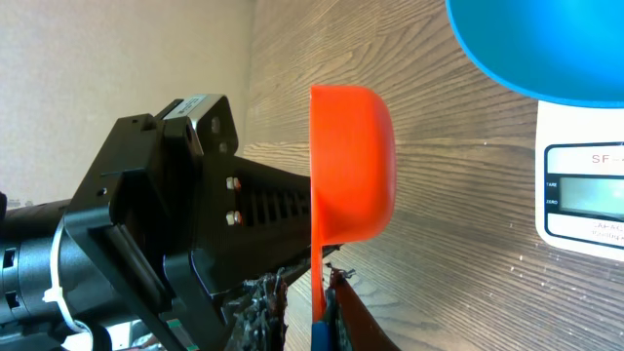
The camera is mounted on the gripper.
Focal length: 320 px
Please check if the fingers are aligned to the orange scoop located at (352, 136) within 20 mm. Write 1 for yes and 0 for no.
0
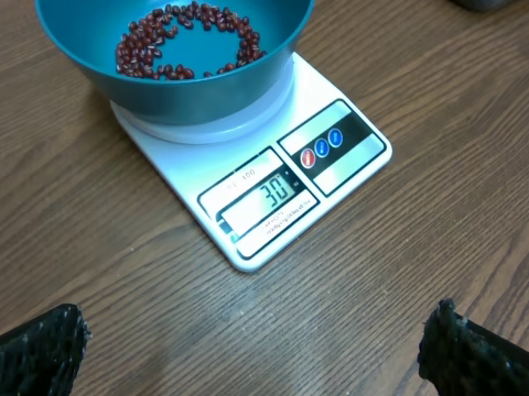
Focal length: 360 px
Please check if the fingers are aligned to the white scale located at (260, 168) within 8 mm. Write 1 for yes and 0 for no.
0
